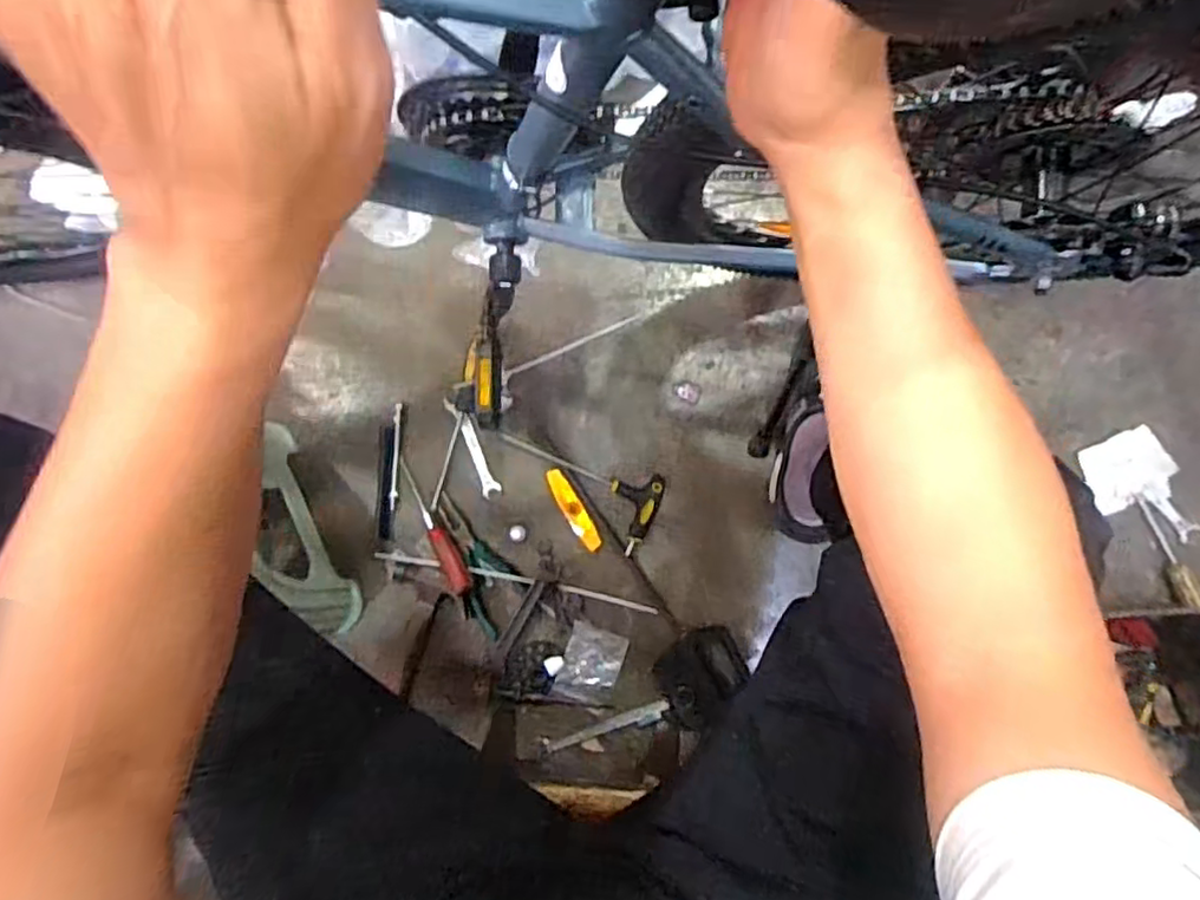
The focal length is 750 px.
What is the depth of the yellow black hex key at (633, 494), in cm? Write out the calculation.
Opposite edges: (498, 430), (631, 555)
Actual size across the line of sight ≈ 21.8 cm
Size in pixels = √((631 - 498)² + (555 - 430)²) = 183 px
Distance from the camera = focal length · actual size / size in pixels = 750 · 21.8 / 183 = 89.3 cm
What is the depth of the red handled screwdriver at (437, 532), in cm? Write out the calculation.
Opposite edges: (401, 457), (454, 596)
Actual size across the line of sight ≈ 17.7 cm
Size in pixels = √((454 - 401)² + (596 - 457)²) = 149 px
Distance from the camera = focal length · actual size / size in pixels = 750 · 17.7 / 149 = 89.1 cm
